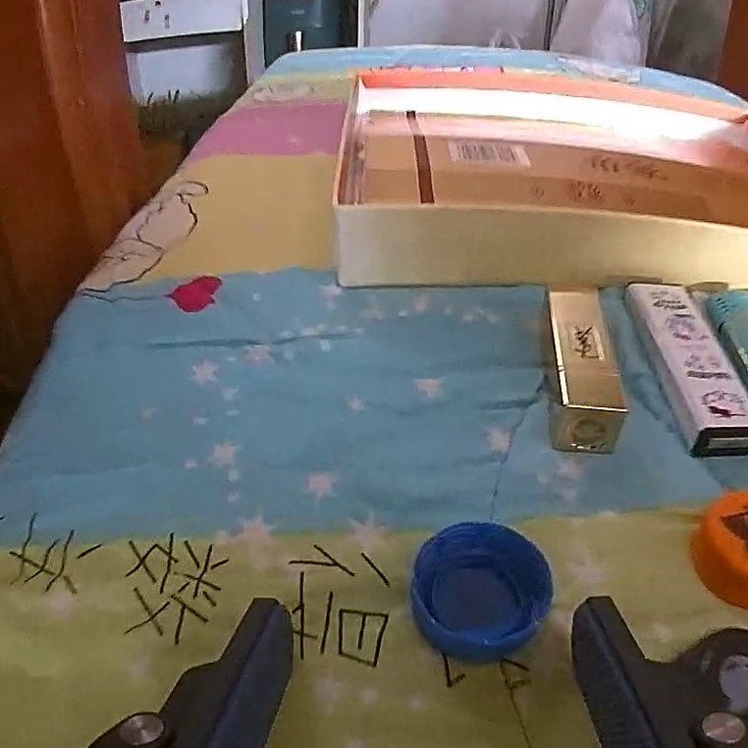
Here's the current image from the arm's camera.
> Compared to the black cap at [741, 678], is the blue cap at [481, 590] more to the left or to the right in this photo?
Left.
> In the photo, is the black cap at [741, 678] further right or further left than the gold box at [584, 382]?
Right.
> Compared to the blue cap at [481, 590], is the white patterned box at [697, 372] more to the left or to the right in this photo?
Right.
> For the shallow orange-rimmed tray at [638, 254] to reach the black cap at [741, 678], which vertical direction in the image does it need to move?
Down.
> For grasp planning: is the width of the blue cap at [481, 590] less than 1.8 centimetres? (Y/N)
N.
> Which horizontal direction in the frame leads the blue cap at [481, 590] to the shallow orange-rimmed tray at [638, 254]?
Right.
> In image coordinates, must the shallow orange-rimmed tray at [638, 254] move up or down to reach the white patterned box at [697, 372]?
Down.
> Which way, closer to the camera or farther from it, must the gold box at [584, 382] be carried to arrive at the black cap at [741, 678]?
Closer.
